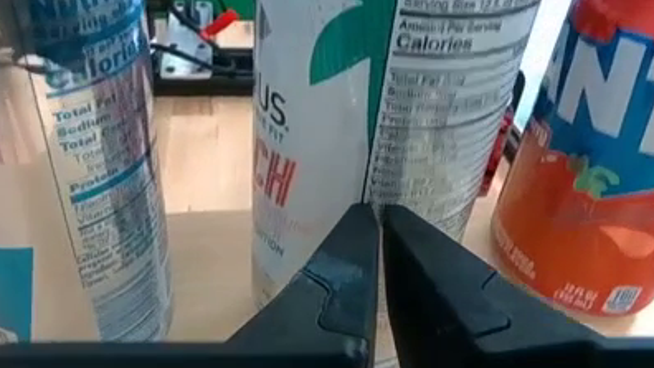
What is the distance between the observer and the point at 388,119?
0.286 feet

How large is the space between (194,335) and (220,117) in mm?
374

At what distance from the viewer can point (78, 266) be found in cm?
12.6

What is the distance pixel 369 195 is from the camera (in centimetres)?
9.8

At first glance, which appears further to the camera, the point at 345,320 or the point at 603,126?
the point at 603,126

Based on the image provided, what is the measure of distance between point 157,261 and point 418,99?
95mm

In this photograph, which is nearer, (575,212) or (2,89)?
(2,89)

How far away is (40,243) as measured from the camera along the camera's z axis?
117 mm

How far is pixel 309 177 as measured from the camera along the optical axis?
98mm

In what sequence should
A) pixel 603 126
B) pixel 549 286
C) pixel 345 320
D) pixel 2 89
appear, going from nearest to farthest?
1. pixel 345 320
2. pixel 2 89
3. pixel 603 126
4. pixel 549 286

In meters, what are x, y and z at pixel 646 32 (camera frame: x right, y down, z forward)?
(0.082, -0.039, 0.131)

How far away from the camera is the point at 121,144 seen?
0.381ft

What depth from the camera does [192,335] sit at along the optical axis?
0.178 meters

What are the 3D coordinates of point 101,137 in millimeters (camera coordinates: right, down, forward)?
(-47, -10, 111)

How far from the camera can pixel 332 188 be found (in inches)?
3.86

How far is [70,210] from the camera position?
0.378 ft

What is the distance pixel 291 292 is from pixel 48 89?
62mm

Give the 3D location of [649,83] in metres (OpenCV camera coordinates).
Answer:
(0.085, -0.026, 0.136)

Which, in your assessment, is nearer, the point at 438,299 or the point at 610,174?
the point at 438,299

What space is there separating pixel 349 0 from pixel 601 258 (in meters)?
0.138

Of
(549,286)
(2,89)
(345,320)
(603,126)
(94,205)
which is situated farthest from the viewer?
(549,286)

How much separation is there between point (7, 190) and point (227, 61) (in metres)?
0.482

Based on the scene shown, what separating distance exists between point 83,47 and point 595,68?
0.426ft
